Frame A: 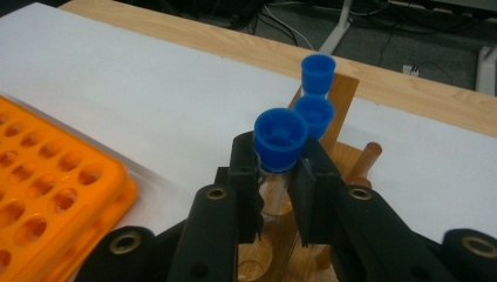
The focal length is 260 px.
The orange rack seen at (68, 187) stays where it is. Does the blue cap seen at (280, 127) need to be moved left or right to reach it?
left
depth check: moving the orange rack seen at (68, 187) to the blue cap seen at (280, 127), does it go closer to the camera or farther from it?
closer
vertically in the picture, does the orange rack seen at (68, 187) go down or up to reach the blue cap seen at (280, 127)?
up
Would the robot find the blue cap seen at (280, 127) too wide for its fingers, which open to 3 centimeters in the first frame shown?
no
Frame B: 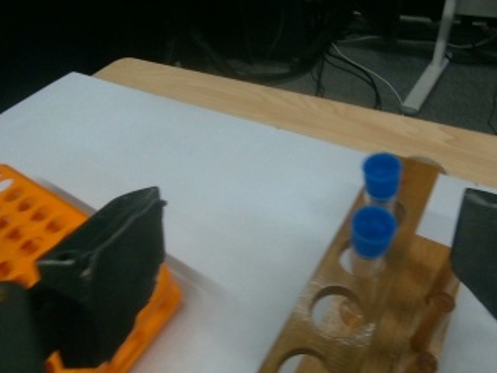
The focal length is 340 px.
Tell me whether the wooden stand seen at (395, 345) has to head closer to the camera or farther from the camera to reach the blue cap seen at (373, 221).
closer
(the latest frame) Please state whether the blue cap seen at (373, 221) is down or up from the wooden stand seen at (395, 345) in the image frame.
up
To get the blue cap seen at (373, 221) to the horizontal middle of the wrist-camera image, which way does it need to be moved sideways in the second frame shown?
left
